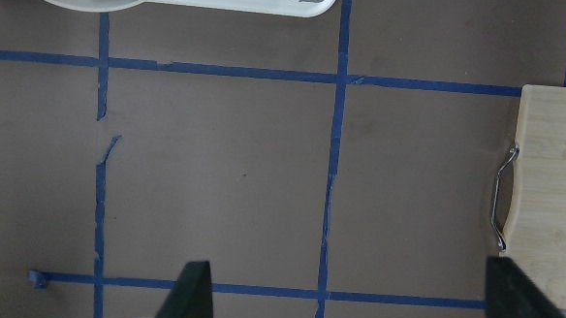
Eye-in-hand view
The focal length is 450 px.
Is the gripper more to the left than the thin metal handle at 514,152 is? Return JSON. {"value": true}
If the hand keeps moving straight where it points, how far until the fingertips are level with the thin metal handle at 514,152 in millimeters? Return JSON. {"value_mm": 308}
